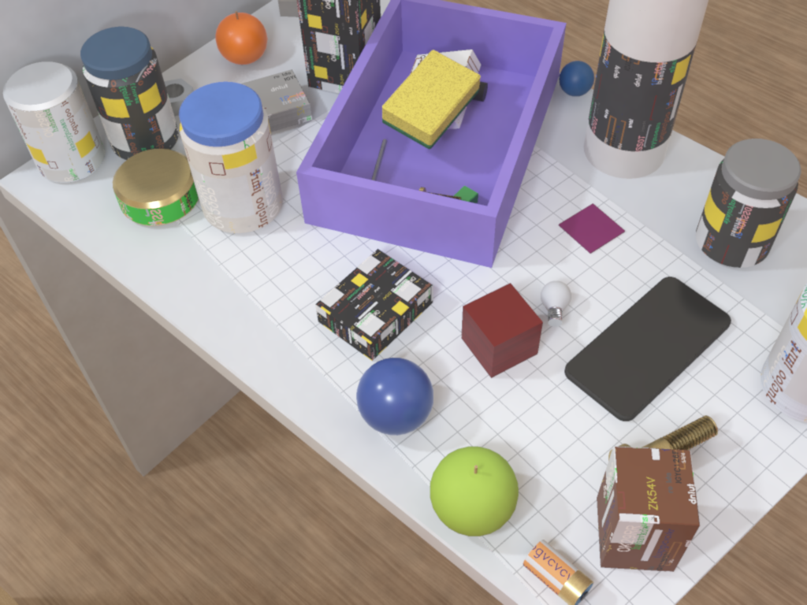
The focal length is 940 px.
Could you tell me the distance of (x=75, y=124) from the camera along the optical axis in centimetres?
96.5

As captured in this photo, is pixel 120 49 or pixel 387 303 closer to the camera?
pixel 387 303

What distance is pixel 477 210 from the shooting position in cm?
87.7

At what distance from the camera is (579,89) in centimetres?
105.5

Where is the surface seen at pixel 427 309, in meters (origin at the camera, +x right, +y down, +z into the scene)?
(0.023, 0.007, 0.903)

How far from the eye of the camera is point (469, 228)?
89.6 centimetres

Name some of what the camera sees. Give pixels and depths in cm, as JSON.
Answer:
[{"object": "can", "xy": [54, 121], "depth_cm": 94.7}, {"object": "battery", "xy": [558, 573], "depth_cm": 72.0}]

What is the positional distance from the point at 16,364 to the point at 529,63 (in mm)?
1158

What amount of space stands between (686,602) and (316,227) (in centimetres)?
90.0

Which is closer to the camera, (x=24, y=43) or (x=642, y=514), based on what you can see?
(x=642, y=514)

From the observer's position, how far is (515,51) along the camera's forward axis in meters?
1.077

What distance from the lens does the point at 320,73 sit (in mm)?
1074

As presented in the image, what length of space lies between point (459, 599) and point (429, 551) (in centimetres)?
8.9

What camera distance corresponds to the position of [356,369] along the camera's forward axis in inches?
34.02

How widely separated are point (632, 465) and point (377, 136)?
19.72 inches

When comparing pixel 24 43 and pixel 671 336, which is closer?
pixel 671 336

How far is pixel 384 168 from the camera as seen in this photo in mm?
1012

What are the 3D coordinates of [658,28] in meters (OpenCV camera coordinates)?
(0.230, -0.247, 0.847)
